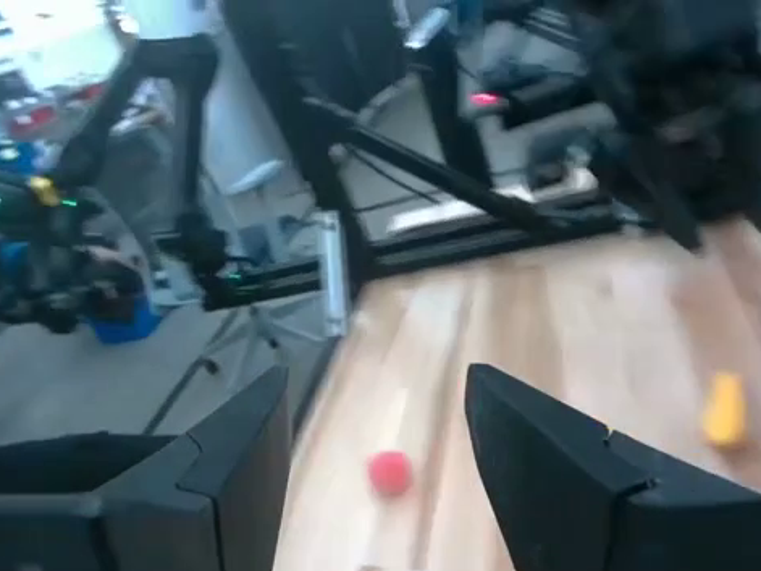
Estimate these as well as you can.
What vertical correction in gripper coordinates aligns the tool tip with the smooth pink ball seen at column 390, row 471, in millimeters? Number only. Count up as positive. -208
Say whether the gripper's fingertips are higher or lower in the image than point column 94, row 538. higher
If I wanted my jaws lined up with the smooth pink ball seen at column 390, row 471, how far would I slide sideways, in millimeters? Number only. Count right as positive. 35
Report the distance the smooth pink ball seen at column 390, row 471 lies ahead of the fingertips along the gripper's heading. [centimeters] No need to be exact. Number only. 23
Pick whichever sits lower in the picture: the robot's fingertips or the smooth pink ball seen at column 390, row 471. the smooth pink ball seen at column 390, row 471
